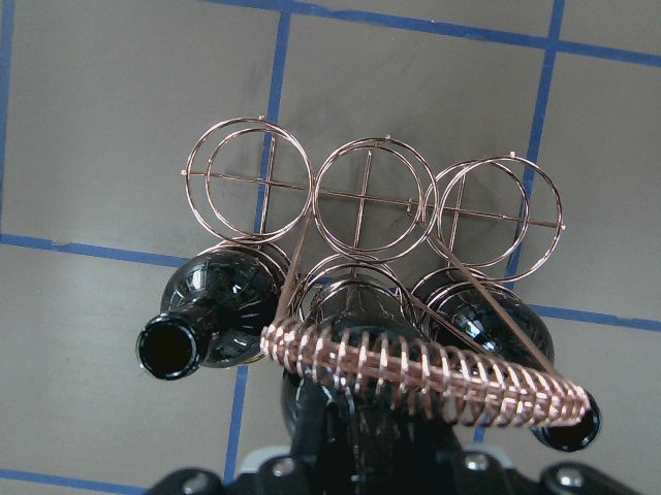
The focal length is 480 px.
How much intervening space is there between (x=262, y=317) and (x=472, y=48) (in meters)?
0.305

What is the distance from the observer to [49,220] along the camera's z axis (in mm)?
441

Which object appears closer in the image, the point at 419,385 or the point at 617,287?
the point at 419,385

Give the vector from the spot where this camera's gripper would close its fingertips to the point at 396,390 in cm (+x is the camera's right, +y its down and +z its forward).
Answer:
(0.6, -2.0, -2.8)

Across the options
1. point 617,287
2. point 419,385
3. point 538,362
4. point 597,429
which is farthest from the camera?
point 617,287

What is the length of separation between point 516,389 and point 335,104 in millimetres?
342

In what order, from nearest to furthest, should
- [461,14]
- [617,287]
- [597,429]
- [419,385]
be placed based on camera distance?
[419,385] → [597,429] → [461,14] → [617,287]

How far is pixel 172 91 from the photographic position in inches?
16.74

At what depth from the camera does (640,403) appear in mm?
466

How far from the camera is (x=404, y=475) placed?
0.120 metres

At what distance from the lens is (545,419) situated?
0.439 ft

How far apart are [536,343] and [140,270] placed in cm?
34.6

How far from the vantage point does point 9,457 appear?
47.3cm

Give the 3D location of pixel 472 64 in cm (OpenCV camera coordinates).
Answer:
(12.1, -16.0, 42.3)

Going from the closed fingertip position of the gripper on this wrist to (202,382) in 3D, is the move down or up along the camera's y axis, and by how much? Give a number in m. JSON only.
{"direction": "down", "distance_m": 0.074}

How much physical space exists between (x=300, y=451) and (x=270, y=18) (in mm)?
391

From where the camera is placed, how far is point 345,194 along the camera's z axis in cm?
43.4

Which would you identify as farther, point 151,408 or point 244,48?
point 151,408

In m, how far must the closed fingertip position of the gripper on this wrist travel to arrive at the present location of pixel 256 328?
0.132

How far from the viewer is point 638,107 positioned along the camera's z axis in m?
0.428

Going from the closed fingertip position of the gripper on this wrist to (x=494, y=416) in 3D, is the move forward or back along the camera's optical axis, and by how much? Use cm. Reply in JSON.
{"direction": "back", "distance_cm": 2.8}

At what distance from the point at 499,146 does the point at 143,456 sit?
1.492 ft

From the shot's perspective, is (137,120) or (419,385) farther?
(137,120)

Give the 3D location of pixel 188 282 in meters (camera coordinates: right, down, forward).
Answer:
(-0.087, 0.022, 0.280)

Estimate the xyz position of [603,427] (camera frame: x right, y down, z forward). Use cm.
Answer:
(26.4, 18.1, 47.0)

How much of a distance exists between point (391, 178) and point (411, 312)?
0.441 feet

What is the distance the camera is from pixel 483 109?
42.8 cm
